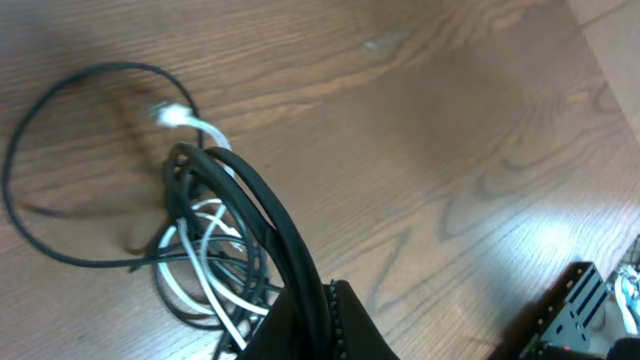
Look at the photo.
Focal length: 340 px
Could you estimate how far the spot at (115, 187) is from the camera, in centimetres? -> 28.6 centimetres
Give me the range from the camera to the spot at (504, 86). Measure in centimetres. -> 54.5 centimetres
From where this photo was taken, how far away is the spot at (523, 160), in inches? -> 20.8 inches
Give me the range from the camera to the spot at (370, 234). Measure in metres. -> 0.385 metres
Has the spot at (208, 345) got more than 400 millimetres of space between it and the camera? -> no
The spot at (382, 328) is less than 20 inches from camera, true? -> yes
